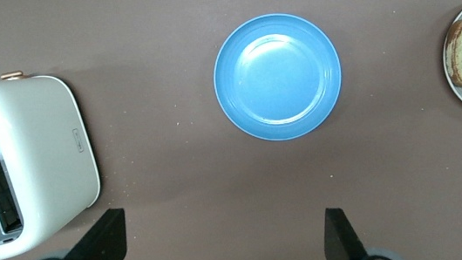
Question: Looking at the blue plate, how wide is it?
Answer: ~20.1 centimeters.

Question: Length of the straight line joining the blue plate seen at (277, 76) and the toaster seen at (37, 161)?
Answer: ~35.3 centimeters.

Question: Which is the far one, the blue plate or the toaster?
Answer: The blue plate.

